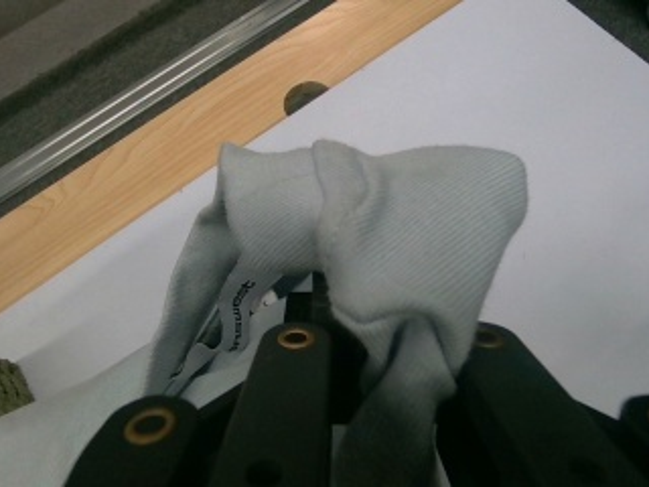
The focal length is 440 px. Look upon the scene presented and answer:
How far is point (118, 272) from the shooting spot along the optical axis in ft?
1.174

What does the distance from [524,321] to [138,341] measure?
0.964 feet

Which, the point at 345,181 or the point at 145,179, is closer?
the point at 345,181

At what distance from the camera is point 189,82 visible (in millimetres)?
1186

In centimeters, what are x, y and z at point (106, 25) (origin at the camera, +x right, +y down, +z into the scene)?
(-62.0, -62.0, 123.1)

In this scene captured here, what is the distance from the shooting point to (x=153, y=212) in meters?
0.373

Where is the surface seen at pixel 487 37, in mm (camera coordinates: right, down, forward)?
(153, -194, 415)

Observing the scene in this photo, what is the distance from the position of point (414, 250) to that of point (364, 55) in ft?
1.361

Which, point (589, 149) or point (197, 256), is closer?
point (197, 256)

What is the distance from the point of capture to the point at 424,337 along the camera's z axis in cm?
7.2

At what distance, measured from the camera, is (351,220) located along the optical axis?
0.077 meters

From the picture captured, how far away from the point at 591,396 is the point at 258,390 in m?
0.326

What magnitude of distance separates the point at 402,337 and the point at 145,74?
1.325 meters

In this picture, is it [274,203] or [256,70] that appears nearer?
[274,203]

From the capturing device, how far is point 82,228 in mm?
394

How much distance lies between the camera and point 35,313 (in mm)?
350

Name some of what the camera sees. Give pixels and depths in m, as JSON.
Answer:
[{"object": "wooden strip", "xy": [138, 143], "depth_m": 0.421}]

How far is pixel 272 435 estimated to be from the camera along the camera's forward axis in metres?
0.055
